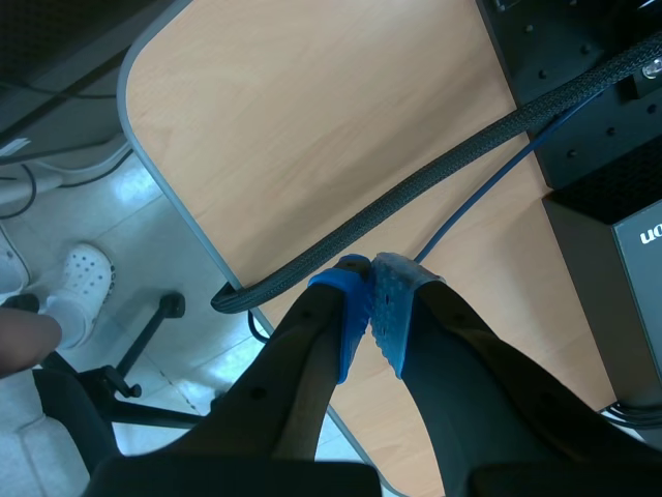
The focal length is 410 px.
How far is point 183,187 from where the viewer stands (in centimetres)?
28.7

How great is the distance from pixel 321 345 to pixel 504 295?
0.281 metres

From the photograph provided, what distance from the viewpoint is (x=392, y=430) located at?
0.371 m

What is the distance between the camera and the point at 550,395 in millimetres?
67

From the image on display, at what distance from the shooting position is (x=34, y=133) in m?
0.551

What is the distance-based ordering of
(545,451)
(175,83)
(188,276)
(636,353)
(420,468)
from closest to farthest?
1. (545,451)
2. (175,83)
3. (636,353)
4. (420,468)
5. (188,276)

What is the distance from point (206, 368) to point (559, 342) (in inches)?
38.48

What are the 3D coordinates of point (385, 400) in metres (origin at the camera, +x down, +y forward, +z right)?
(0.127, 0.359, 0.045)

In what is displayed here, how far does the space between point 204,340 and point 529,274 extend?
94.1 centimetres

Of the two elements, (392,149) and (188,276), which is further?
(188,276)

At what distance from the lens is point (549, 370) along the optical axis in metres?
0.358

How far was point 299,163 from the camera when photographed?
11.21 inches

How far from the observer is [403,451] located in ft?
1.252

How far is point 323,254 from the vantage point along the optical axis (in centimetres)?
27.8

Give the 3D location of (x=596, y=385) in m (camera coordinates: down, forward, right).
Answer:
(0.119, 0.368, 0.239)

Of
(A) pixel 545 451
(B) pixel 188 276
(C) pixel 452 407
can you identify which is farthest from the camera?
(B) pixel 188 276

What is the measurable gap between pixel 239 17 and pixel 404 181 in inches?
5.75

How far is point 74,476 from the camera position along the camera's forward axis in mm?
530

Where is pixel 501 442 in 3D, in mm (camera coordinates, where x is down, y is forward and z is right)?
(32, 69, 28)

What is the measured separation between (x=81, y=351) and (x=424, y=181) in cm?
114.0

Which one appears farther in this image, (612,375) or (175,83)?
(612,375)

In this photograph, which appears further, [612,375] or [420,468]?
[420,468]
